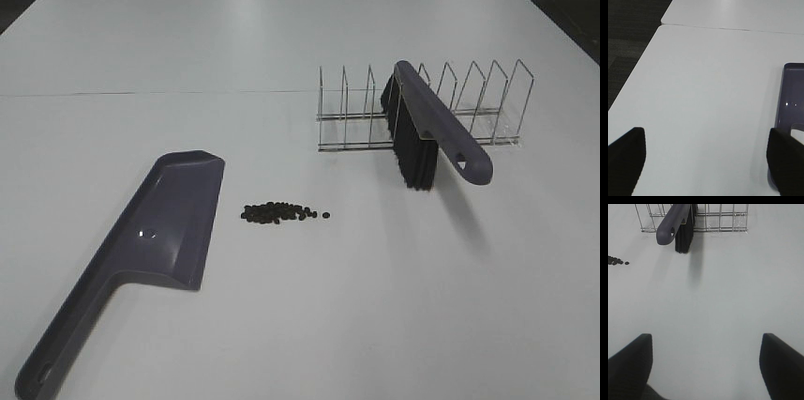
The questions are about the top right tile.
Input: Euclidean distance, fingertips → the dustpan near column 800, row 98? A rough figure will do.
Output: That's about 39cm.
